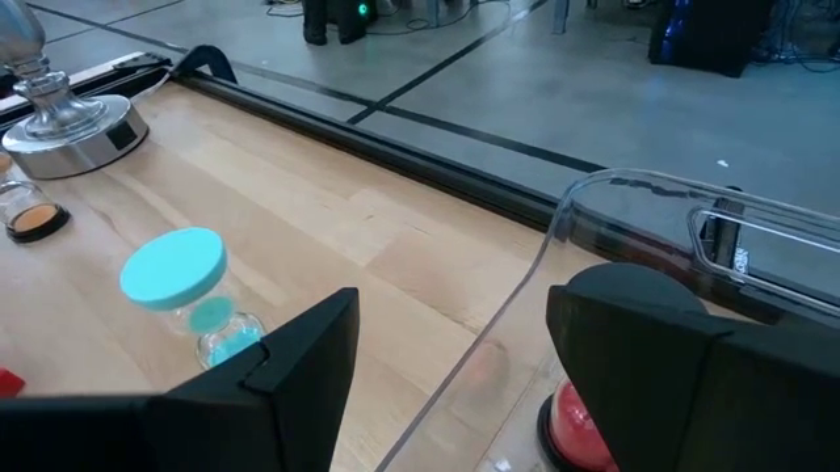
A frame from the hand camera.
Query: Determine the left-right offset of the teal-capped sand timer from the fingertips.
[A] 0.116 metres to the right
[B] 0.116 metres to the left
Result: [B] 0.116 metres to the left
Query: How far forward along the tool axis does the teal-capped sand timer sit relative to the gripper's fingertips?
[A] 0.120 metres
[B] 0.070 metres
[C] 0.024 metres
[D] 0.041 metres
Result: [B] 0.070 metres
